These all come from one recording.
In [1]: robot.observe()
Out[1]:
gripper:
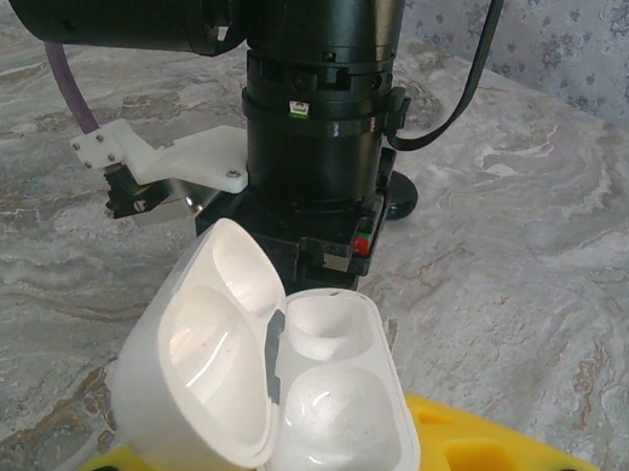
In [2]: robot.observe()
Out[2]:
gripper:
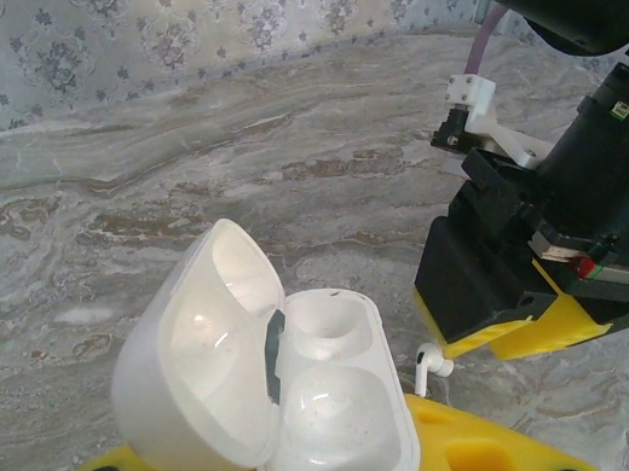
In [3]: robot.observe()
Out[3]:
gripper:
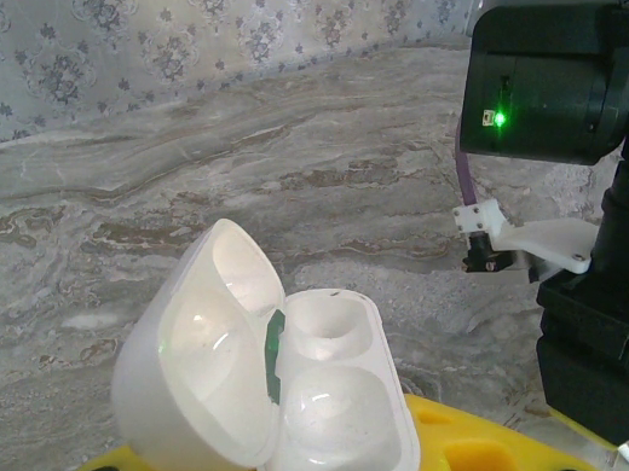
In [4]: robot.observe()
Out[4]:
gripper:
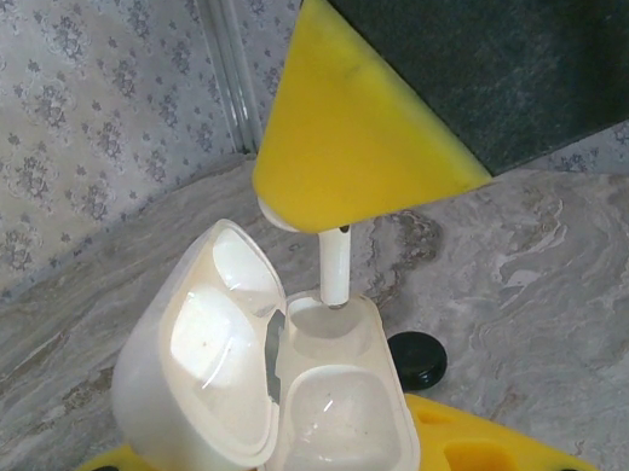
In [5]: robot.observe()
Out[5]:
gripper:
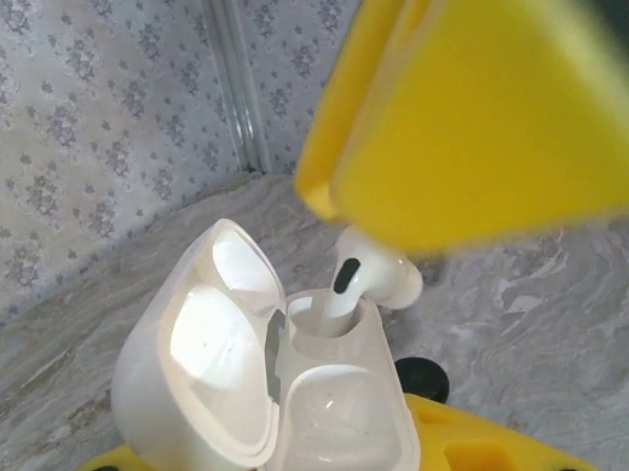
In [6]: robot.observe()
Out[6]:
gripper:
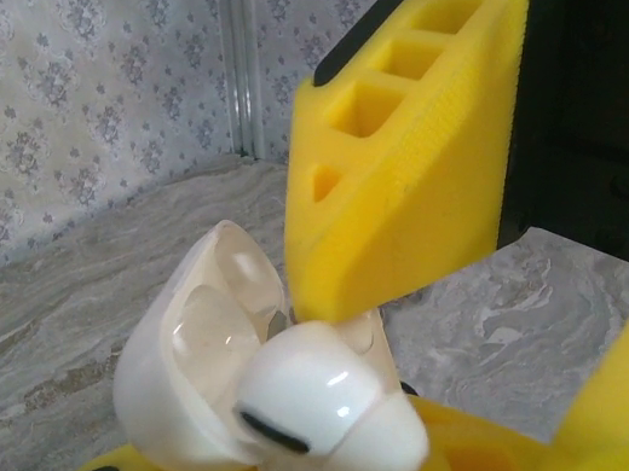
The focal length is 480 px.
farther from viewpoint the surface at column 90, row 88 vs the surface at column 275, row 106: The surface at column 275, row 106
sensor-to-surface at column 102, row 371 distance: 388 millimetres
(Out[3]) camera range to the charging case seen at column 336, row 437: 62 millimetres
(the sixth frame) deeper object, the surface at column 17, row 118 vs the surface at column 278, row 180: The surface at column 278, row 180
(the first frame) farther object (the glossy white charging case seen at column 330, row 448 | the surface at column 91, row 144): The surface at column 91, row 144
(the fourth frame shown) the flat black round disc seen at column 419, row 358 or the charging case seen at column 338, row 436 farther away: The flat black round disc
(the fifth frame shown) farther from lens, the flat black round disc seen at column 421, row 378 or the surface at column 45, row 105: The surface at column 45, row 105
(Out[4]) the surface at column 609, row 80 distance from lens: 45 millimetres
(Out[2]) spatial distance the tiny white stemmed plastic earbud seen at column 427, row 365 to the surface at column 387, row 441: 201 millimetres
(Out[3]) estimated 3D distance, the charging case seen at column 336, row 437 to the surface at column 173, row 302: 28 millimetres
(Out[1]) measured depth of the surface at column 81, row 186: 328 millimetres
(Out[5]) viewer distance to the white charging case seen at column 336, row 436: 63 millimetres
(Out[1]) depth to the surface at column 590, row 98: 631 millimetres
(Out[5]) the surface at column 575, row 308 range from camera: 415 millimetres
